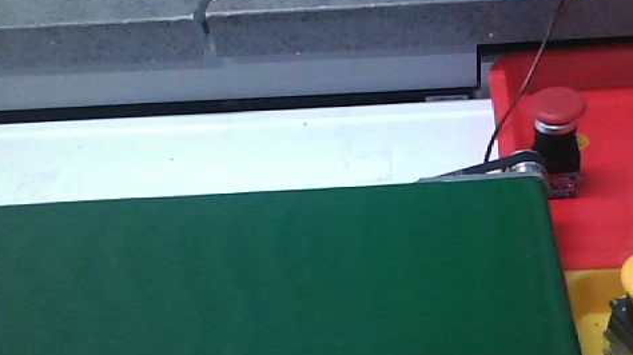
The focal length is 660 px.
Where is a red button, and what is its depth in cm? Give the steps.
Location: (557, 104)
Edges: (530, 106), (585, 106)
Size in the image = 585 - 530 = 55 px
Actual size ≈ 3.5 cm
Depth = focal length * actual size / size in the image = 660 * 3.5 / 55 = 42.0 cm
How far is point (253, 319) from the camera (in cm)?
33.9
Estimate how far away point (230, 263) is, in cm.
36.8
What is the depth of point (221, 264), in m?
0.369
